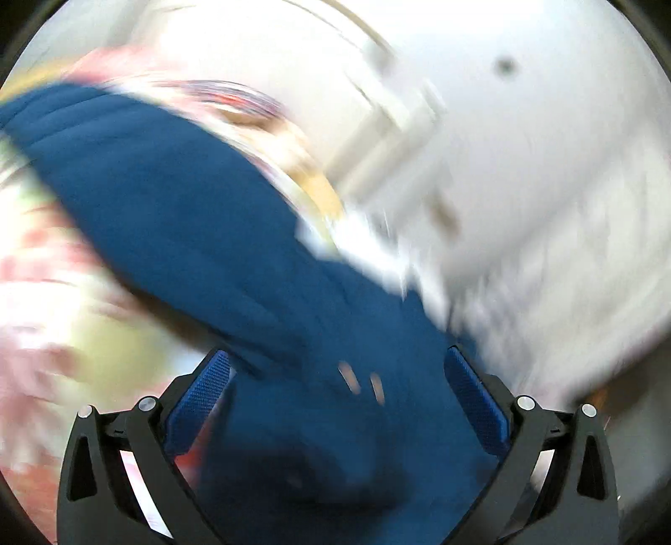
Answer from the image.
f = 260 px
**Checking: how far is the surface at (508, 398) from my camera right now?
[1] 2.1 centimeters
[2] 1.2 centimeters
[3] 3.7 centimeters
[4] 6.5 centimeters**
4

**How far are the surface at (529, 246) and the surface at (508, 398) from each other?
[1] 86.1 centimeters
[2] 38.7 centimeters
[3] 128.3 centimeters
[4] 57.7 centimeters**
3

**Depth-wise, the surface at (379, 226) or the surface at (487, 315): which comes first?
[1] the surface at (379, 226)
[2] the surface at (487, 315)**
2

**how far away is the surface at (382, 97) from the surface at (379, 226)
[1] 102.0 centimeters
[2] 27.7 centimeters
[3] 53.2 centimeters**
3

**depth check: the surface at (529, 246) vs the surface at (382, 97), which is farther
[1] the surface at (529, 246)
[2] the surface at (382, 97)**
1

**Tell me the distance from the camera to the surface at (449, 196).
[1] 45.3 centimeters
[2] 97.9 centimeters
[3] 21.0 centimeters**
2

